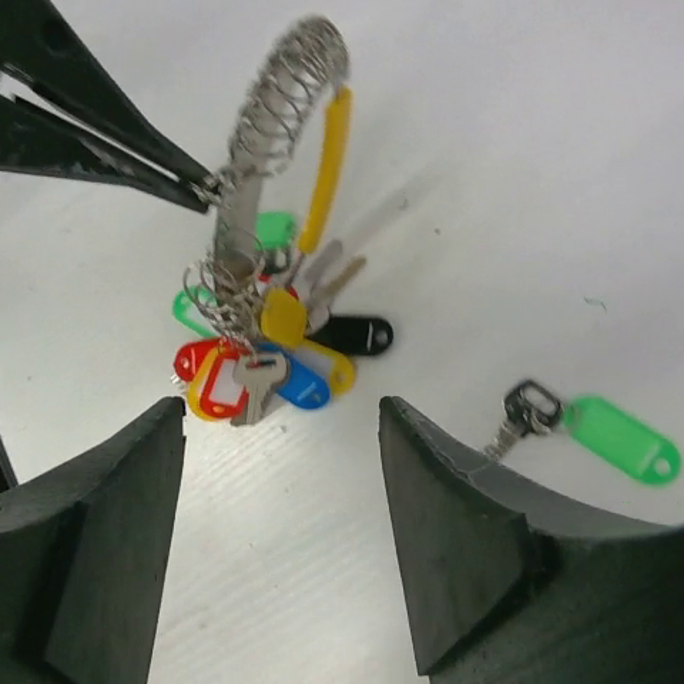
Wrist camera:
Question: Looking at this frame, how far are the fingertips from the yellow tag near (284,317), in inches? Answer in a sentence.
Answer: The distance from the fingertips to the yellow tag near (284,317) is 4.1 in.

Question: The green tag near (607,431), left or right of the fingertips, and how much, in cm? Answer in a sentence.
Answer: Taken left-right from the claw, the green tag near (607,431) is located 13.9 cm to the right.

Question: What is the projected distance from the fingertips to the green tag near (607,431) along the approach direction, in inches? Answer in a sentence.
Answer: Counting only the direction the gripper points, the green tag near (607,431) is ahead of the jaw tips by 1.5 in.

